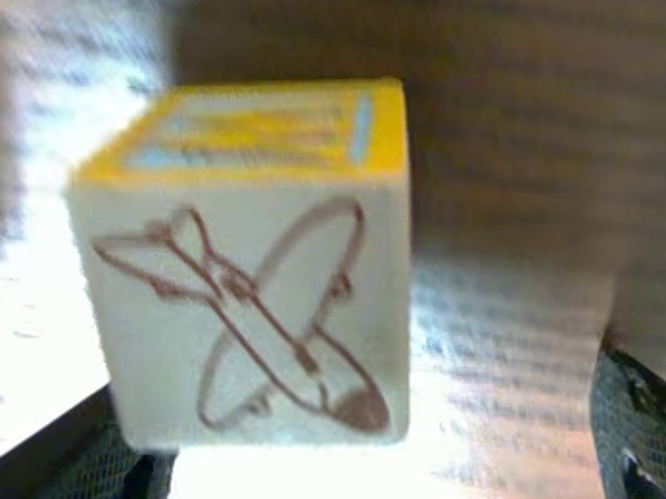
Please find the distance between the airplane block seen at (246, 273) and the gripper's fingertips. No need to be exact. Around 2 inches, I'd say.
